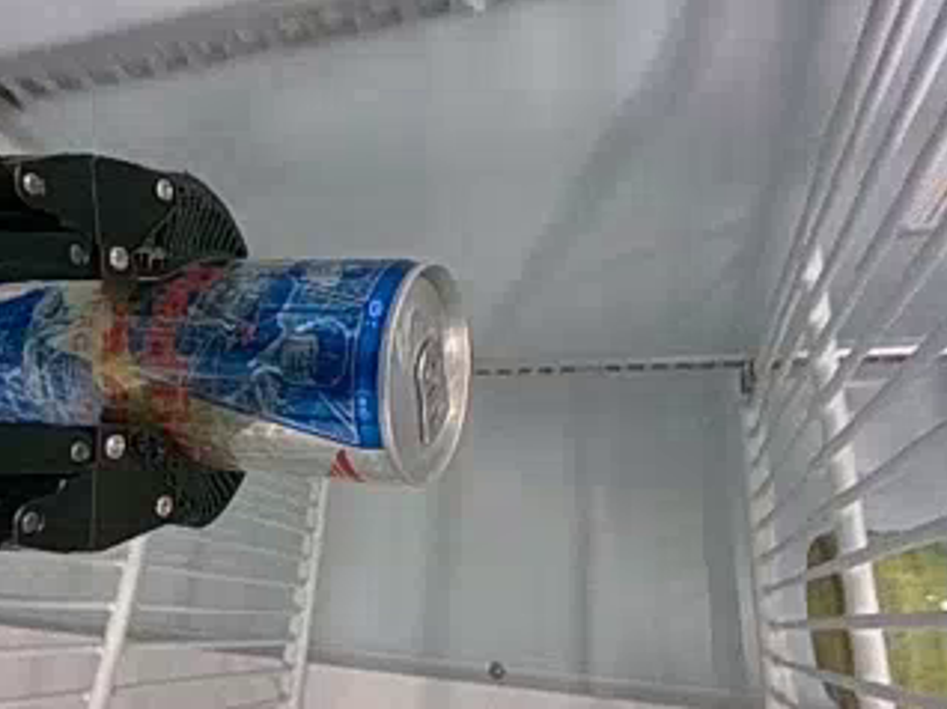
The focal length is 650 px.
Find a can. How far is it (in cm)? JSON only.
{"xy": [290, 358], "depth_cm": 13.0}
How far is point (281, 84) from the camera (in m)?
0.207
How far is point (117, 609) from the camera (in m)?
0.273
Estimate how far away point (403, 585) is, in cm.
43.6
